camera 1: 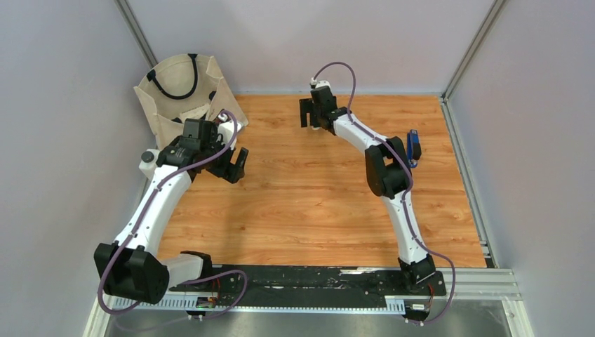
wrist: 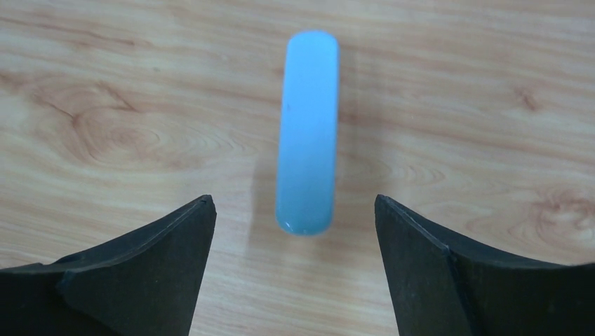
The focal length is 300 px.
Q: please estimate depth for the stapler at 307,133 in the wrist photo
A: 149 millimetres.
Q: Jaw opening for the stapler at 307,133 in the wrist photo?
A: 28 millimetres.
